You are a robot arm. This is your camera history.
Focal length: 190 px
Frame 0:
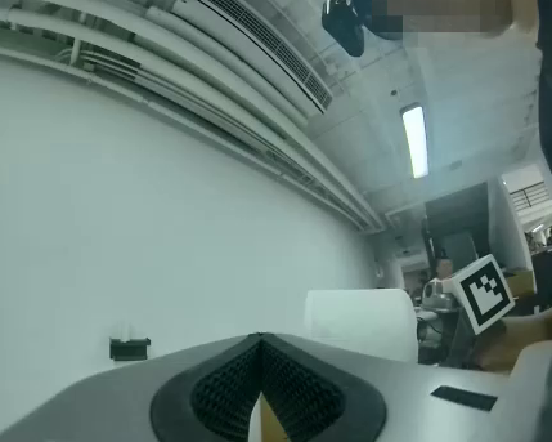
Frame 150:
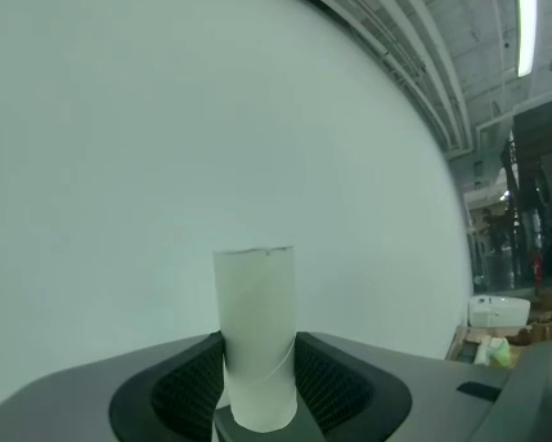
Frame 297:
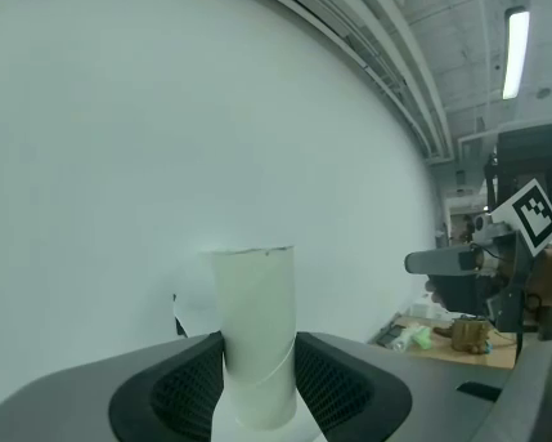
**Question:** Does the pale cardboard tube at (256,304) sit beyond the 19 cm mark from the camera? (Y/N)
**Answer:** N

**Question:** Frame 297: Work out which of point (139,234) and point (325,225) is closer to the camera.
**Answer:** Point (139,234), by the look of it.

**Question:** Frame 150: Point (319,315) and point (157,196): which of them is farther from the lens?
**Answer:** Point (319,315) is further.

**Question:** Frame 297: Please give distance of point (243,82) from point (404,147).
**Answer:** The distance is about 201.4 cm.

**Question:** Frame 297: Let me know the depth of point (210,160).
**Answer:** About 47.7 cm from the camera.

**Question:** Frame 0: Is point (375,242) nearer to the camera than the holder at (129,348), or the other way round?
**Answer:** The holder at (129,348).

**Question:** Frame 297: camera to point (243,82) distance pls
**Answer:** Roughly 59.5 cm.

